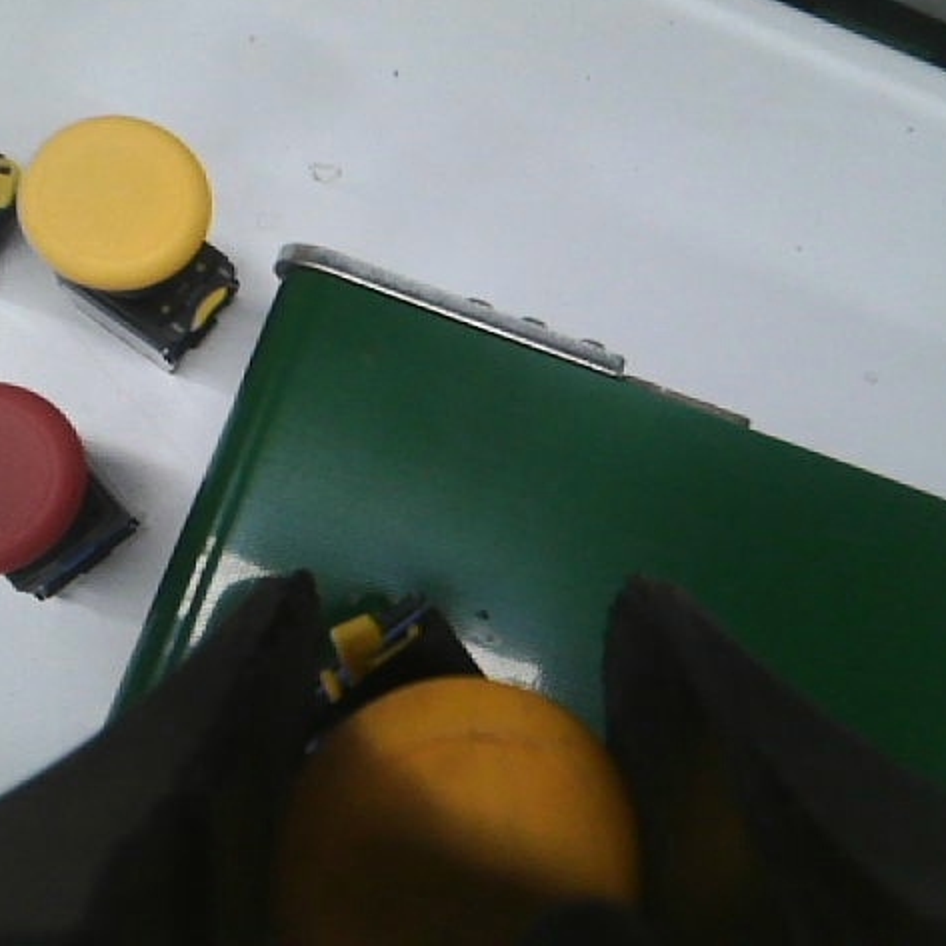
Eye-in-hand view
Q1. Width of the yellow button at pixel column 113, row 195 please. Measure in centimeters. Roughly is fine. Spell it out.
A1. Four centimetres.

